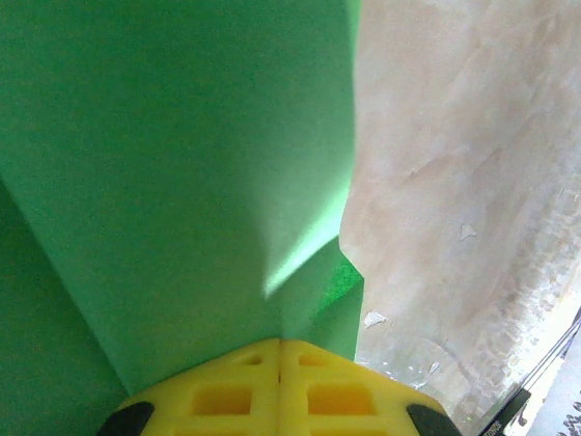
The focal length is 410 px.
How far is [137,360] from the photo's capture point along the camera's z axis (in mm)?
66

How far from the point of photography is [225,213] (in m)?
0.067

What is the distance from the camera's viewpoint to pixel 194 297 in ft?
0.228

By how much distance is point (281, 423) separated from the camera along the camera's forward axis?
0.196 ft

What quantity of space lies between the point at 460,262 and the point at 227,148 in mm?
122

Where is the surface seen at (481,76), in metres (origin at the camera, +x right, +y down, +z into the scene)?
(0.052, -0.039, 0.112)

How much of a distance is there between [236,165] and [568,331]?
0.602m

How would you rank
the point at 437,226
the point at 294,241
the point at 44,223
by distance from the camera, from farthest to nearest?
1. the point at 437,226
2. the point at 294,241
3. the point at 44,223

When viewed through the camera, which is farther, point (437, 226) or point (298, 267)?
point (437, 226)

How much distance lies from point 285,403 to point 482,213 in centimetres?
11.7

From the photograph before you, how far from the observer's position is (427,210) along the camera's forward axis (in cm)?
12.0

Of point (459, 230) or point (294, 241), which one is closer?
point (294, 241)

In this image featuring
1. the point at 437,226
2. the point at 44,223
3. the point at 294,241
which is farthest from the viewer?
the point at 437,226

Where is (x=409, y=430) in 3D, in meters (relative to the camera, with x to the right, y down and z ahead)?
(0.017, 0.030, 0.059)

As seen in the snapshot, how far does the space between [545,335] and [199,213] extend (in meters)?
0.441

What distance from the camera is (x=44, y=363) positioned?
56 mm

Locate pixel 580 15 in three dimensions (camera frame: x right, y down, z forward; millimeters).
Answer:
(101, -71, 144)

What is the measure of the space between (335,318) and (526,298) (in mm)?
218

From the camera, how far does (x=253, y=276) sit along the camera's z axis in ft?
0.255

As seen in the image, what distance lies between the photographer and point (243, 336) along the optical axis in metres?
0.083

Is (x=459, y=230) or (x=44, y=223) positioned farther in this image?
(x=459, y=230)

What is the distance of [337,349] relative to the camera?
0.369 ft
